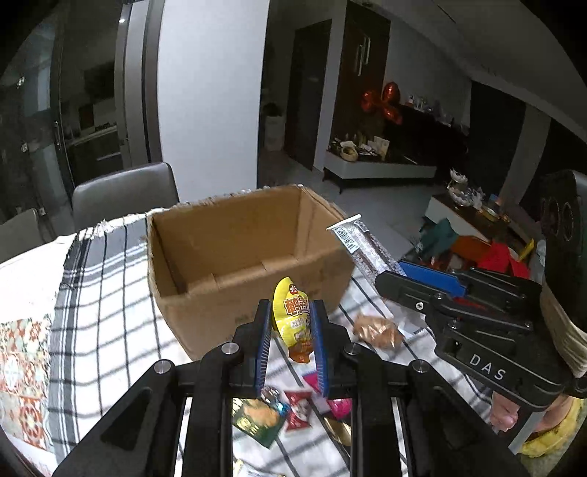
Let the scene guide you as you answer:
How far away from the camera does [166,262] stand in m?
0.291

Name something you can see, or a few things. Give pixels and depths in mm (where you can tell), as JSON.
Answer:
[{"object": "cardboard box", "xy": [235, 235], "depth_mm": 336}, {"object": "yellow pouch", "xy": [293, 316], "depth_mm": 111}, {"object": "checked tablecloth", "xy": [91, 293]}]

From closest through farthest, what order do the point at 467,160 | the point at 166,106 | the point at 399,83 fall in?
the point at 166,106 < the point at 399,83 < the point at 467,160

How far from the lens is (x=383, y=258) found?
159mm

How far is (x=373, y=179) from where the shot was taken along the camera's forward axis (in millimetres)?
2702

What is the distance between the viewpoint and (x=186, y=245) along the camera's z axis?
302 millimetres

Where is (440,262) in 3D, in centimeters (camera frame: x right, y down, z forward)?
(40.2, 3.6, 50.9)

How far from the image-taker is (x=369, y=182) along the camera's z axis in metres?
2.684

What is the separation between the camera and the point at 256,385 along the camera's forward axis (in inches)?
2.65

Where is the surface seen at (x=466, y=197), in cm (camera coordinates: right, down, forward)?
(159.8, -47.5, 154.8)

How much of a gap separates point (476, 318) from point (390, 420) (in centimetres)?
7.3

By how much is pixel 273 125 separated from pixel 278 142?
0.305m

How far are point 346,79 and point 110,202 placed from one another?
8.069 feet

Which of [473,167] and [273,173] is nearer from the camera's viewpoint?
[273,173]

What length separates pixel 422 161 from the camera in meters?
2.788

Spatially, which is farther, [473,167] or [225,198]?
[473,167]

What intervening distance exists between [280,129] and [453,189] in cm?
263.1

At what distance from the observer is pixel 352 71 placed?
1.813 metres
